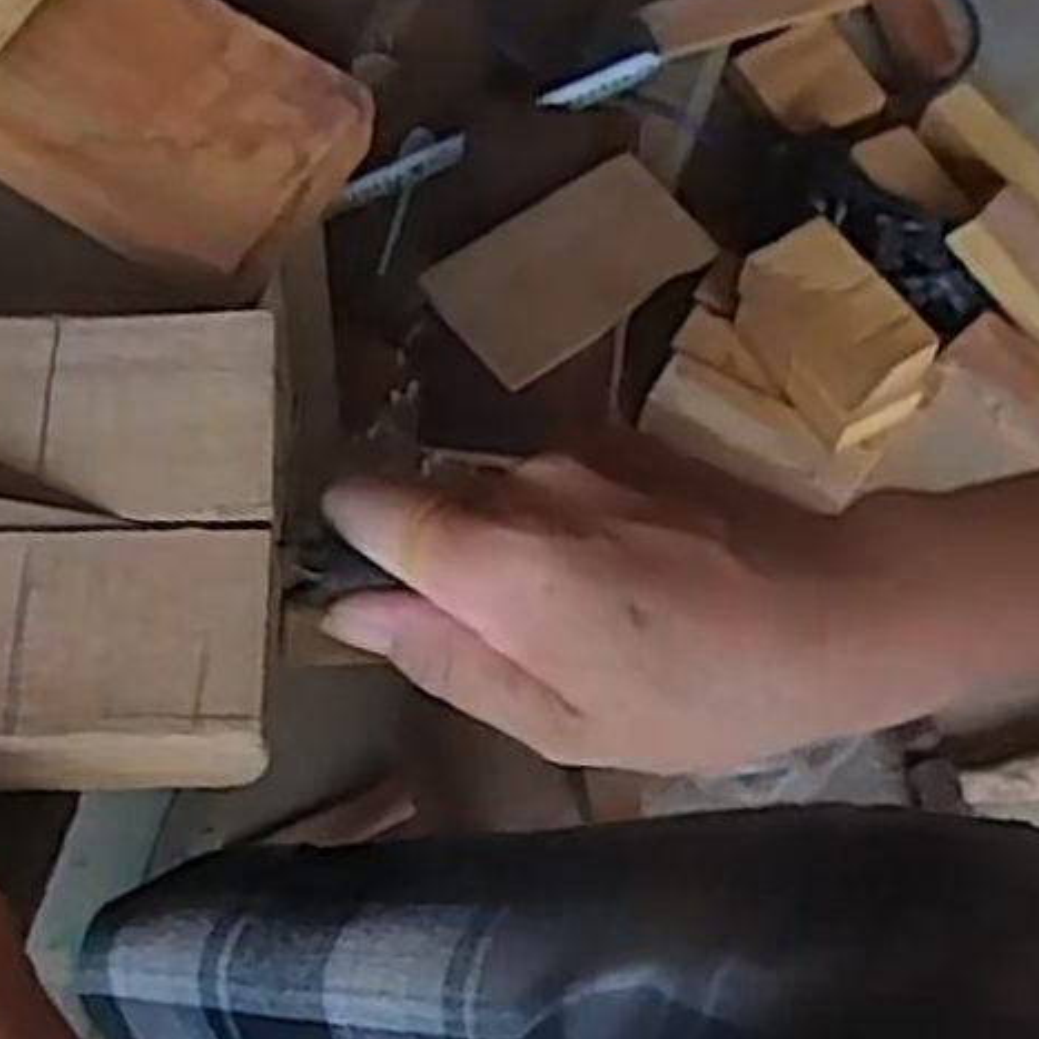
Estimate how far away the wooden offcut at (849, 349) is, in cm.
110.6
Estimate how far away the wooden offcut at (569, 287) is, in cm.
114.9
